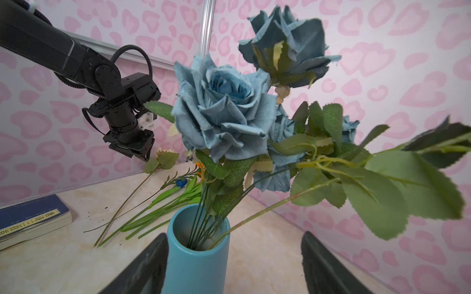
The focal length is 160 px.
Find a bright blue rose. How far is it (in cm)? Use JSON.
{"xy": [224, 108], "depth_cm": 11.7}
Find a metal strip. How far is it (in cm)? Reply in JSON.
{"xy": [105, 48], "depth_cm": 48.7}
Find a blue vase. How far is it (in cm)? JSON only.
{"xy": [195, 274], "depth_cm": 16.7}
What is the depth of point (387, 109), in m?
0.411
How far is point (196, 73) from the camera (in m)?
0.121
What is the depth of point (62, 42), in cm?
24.3
